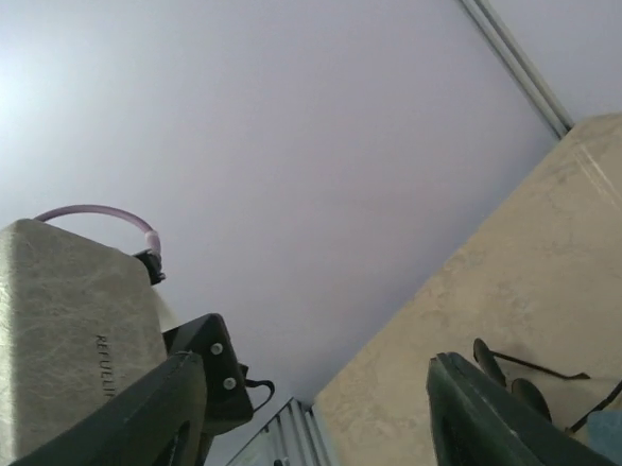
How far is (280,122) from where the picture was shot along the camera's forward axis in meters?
0.698

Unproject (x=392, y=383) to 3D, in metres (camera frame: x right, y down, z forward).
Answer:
(0.119, 0.221, 0.609)

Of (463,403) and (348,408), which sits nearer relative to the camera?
(463,403)

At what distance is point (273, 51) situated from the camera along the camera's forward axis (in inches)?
26.63

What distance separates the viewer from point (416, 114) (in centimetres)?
74.1

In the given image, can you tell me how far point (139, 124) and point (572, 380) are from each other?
26.22 inches

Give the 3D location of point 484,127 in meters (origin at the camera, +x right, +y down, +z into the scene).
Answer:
(0.324, -0.196, 0.769)

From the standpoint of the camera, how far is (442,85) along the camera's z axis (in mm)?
741

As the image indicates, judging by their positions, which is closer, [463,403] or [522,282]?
[463,403]

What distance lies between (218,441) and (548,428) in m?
0.823

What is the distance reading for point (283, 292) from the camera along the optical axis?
0.747 meters

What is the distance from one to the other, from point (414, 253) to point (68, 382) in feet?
2.310

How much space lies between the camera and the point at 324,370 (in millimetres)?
785

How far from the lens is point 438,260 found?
79.2cm

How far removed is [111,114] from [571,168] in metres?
0.734

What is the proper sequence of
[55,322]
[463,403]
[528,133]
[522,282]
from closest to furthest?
[463,403] → [55,322] → [522,282] → [528,133]

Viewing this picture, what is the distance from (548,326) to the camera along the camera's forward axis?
0.477m

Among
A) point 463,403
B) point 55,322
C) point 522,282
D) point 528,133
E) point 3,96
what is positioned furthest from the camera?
point 528,133

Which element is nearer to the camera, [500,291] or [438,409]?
[438,409]

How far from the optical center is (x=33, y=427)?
116 millimetres

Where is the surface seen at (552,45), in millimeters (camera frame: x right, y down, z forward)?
(400, -311, 676)

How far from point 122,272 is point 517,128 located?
0.795 metres
